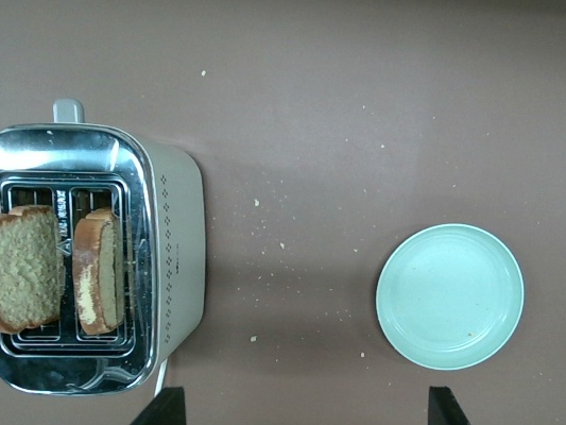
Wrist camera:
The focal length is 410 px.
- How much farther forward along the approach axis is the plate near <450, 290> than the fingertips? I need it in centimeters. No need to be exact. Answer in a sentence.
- The along-axis distance from the fingertips to the plate near <450, 290> works out to 39 centimeters.
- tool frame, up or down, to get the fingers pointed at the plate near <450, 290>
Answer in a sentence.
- In the gripper's own frame, pointing straight at the plate near <450, 290> requires the gripper to move down.
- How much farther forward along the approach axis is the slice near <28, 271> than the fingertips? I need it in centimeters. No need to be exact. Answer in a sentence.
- The along-axis distance from the fingertips to the slice near <28, 271> works out to 19 centimeters.
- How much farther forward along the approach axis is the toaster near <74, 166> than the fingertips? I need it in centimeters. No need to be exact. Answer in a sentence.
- The along-axis distance from the fingertips to the toaster near <74, 166> works out to 20 centimeters.
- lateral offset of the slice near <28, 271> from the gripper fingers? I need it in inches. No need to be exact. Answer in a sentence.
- The lateral move that lines the hand up with the slice near <28, 271> is 10 inches left.
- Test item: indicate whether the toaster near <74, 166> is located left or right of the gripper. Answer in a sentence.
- With the gripper as reference, the toaster near <74, 166> sits to the left.
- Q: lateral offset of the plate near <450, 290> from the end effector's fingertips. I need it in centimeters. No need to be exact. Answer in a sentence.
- The lateral shift required before the jaws line up with the plate near <450, 290> is 17 centimeters right.
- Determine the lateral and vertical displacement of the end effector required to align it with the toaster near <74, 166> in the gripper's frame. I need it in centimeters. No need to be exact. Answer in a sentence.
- In the gripper frame, pointing the fingers straight at the toaster near <74, 166> calls for a shift of 21 centimeters left and 11 centimeters up.
